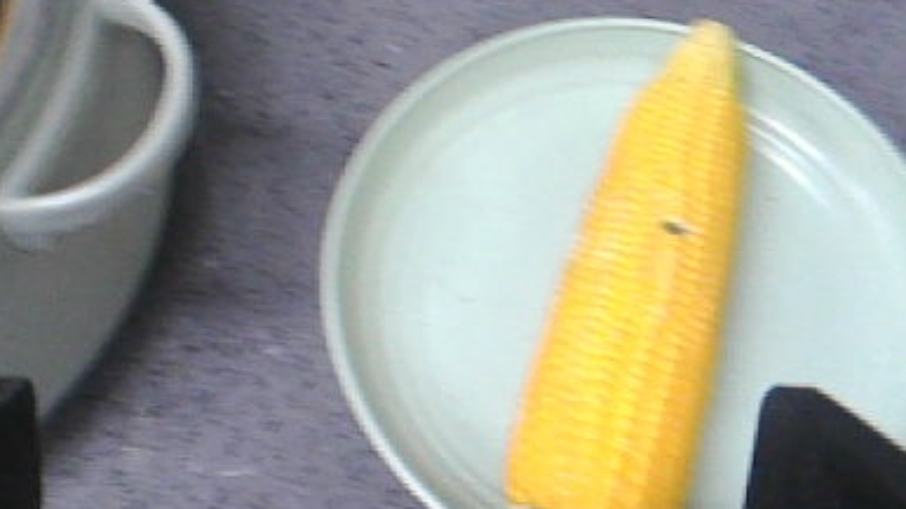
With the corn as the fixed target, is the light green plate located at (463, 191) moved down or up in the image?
down

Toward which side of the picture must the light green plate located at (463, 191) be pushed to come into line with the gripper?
left

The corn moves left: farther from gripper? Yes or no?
no

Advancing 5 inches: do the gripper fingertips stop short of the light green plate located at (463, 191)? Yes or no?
yes

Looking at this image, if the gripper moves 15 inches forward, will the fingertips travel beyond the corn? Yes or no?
yes

